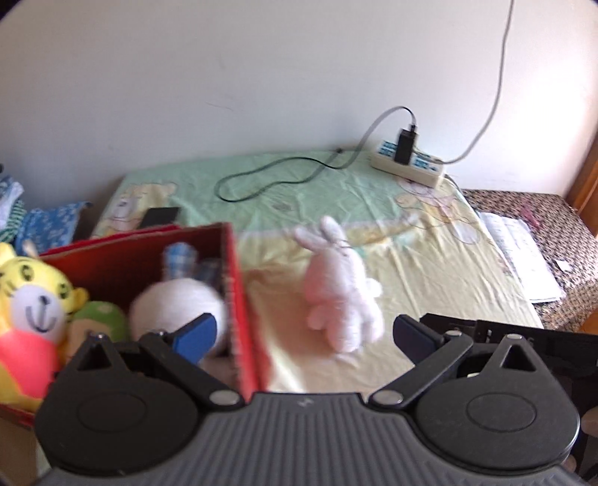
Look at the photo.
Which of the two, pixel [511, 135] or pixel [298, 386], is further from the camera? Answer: pixel [511, 135]
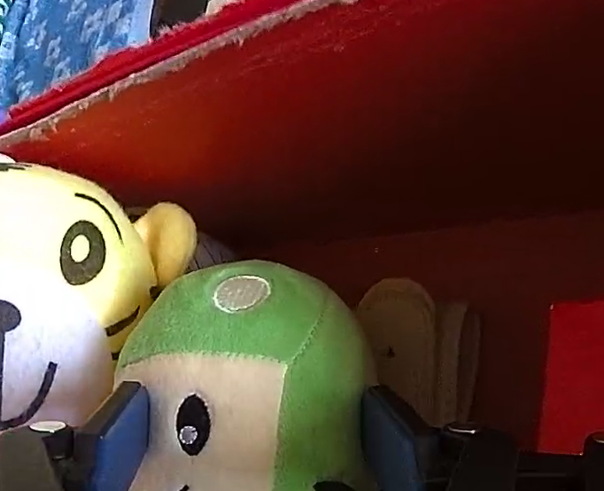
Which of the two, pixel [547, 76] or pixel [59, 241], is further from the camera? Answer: pixel [59, 241]
